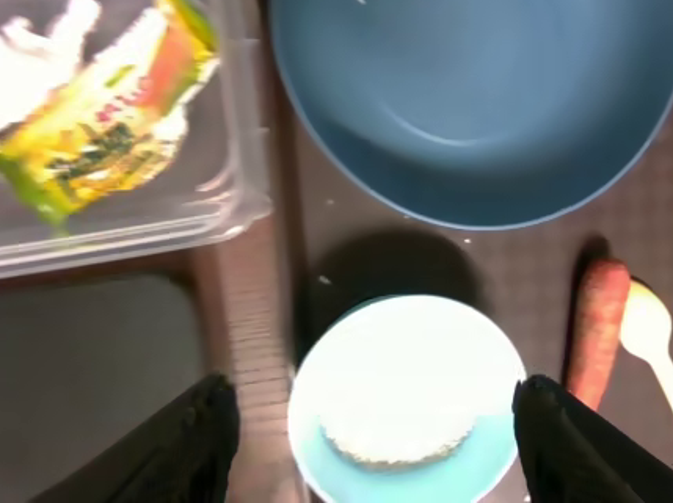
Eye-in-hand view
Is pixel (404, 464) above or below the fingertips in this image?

below

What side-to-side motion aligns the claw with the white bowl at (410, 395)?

right 2.0 cm

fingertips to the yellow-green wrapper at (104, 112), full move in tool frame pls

left 13.1 cm, then up 1.2 cm, then forward 17.3 cm

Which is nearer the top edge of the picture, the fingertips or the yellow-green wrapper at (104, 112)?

the yellow-green wrapper at (104, 112)

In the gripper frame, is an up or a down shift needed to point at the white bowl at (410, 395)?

down

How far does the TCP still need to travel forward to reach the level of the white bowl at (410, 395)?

14.1 cm

